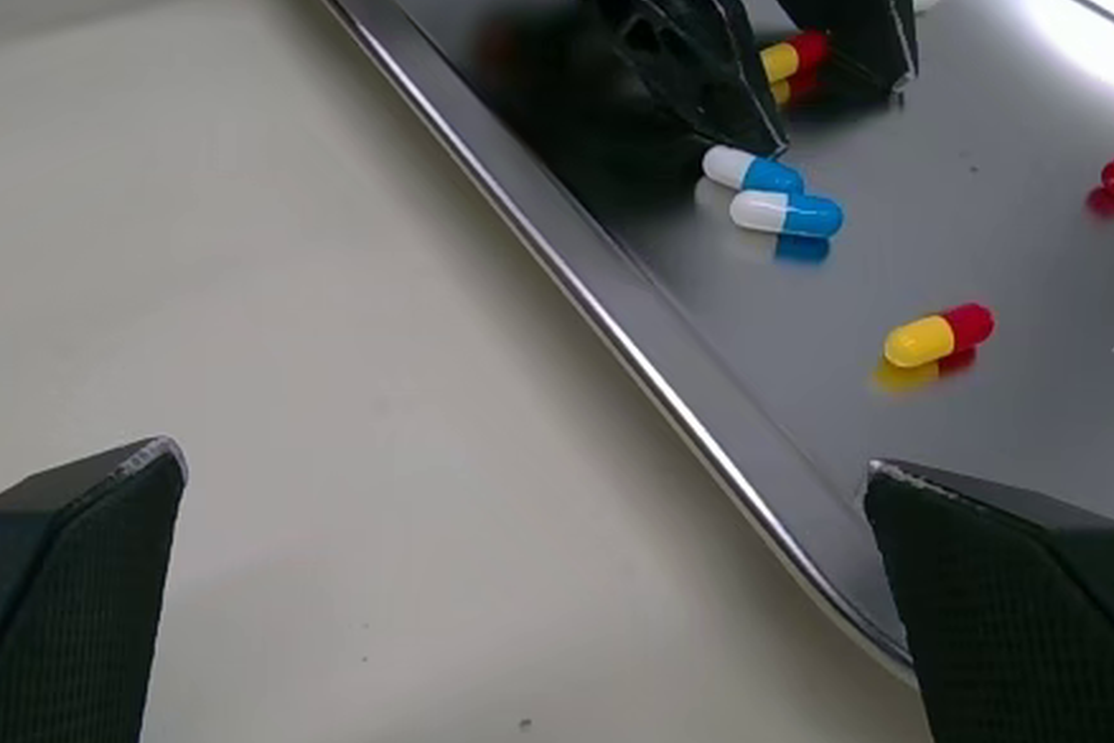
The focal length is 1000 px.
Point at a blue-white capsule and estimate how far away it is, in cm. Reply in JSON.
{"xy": [731, 166], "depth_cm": 19.9}
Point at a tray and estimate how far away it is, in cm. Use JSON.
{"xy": [1097, 26], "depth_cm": 24.8}
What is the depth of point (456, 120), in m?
0.184
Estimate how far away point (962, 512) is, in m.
0.084
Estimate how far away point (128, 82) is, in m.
0.225
